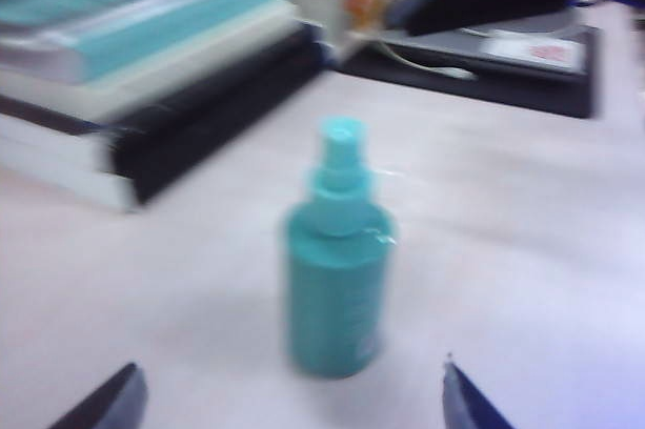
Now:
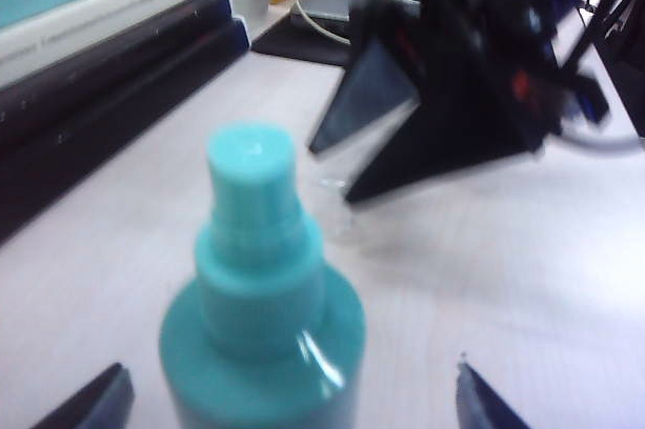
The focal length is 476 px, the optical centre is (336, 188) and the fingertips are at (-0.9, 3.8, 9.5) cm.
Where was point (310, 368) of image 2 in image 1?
[361, 246]
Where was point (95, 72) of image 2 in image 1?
[222, 80]
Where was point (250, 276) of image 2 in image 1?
[337, 193]
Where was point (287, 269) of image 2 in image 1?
[354, 191]
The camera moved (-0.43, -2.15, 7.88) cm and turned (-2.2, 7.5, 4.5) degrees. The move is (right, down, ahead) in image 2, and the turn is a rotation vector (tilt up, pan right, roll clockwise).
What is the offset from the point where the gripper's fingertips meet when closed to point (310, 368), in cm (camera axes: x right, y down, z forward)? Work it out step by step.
Match in image 1: (361, 246)
Lens distortion: small
Without the rotation = (361, 246) rotated by (2.2, -7.5, -4.5) degrees = (302, 228)
Shift in y = 228 − 368 = -140 px
Pixels from centre = 228 − 188 = 40 px
Depth = (focal length × move down − pixels from centre × move ahead) ÷ shift = (476 × (-2.15) − 40 × 7.88) ÷ (-140) = (-1023.4 − 315.2) ÷ (-140) = -1338.6 ÷ (-140) = 9.6 cm
Right of the camera = (x − centre x) × depth ÷ focal length = (310 − 336) × 9.6 ÷ 476 = -0.5 cm
Down from the camera = (y − centre y) × depth ÷ focal length = (368 − 188) × 9.6 ÷ 476 = 3.6 cm
Offset = (right, down, depth) − fingertips = (-0.5, 3.6, 9.6) − (-0.9, 3.8, 9.5) = (0.4, -0.2, 0.1) cm
Is that point where the fingertips would close? yes
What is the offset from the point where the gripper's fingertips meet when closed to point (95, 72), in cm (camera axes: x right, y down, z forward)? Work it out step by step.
Match in image 1: (222, 80)
Lens distortion: small
Without the rotation = (222, 80) rotated by (2.2, -7.5, -4.5) degrees = (143, 68)
Shift in x = 143 − 95 = 48 px
Pixels from centre = 143 − 336 = -193 px
Depth = (focal length × move right − pixels from centre × move ahead) ÷ shift = (476 × (-0.43) − (-193) × 7.88) ÷ 48 = (-204.68 − (-1520.84)) ÷ 48 = 1316.16 ÷ 48 = 27.4 cm
Right of the camera = (x − centre x) × depth ÷ focal length = (95 − 336) × 27.4 ÷ 476 = -13.9 cm
Down from the camera = (y − centre y) × depth ÷ focal length = (72 − 188) × 27.4 ÷ 476 = -6.7 cm
Offset = (right, down, depth) − fingertips = (-13.9, -6.7, 27.4) − (-0.9, 3.8, 9.5) = (-13.0, -10.5, 17.9) cm
Is that point where the fingertips would close? no
